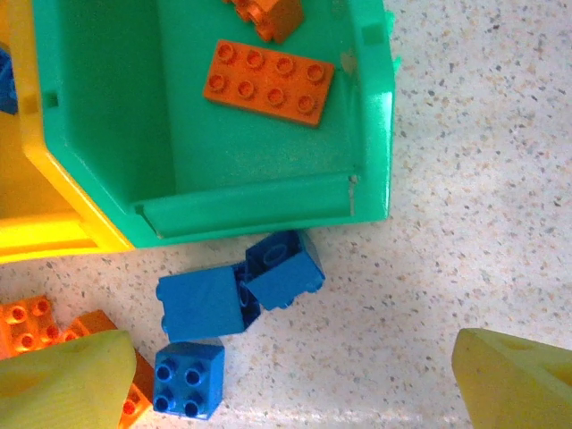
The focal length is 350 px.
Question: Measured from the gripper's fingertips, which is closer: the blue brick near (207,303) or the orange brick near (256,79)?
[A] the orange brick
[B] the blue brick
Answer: B

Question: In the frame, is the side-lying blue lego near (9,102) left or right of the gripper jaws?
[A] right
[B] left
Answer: B

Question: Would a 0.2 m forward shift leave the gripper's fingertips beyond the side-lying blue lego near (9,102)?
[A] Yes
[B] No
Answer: A

